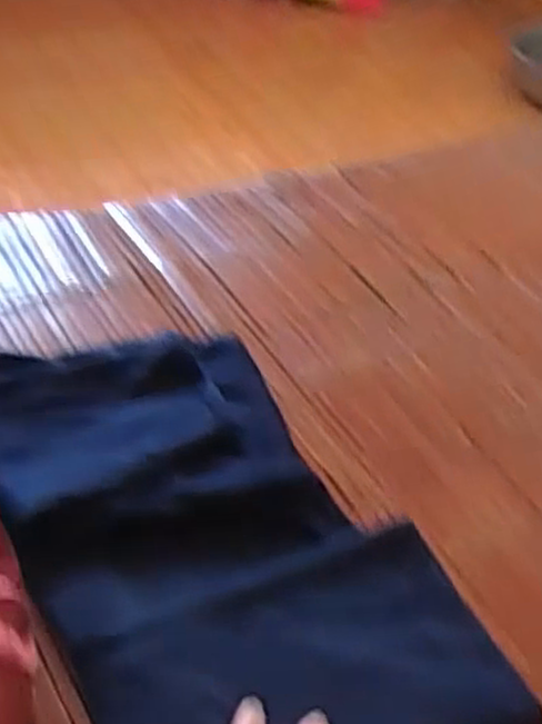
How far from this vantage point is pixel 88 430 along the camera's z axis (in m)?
0.632

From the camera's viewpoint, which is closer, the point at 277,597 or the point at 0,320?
the point at 277,597

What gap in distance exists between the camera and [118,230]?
33.69 inches

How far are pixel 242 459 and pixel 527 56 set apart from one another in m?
1.735

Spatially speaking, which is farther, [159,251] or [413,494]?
[159,251]

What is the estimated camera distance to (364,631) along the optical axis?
0.566m

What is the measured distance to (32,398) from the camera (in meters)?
0.641

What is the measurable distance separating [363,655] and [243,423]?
20.0 cm

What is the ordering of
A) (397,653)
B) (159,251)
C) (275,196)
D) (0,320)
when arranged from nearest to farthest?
(397,653)
(0,320)
(159,251)
(275,196)

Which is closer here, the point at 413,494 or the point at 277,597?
the point at 277,597

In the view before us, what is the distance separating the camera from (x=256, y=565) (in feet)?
1.927

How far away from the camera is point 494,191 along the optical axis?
3.612ft

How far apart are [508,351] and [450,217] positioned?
26.3cm

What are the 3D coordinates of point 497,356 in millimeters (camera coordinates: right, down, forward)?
(202, -2, 810)

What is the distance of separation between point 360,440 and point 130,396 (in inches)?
7.68

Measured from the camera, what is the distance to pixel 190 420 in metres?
0.652

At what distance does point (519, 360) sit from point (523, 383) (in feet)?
0.090

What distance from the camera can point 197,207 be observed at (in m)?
0.913

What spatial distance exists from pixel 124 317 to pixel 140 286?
0.038 meters

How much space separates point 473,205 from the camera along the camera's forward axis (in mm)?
1071

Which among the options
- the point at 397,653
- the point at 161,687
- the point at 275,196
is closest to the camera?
the point at 161,687

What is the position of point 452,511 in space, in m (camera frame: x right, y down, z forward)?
(0.139, 0.116, 0.674)

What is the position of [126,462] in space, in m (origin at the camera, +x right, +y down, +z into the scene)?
(-0.106, 0.073, 0.615)
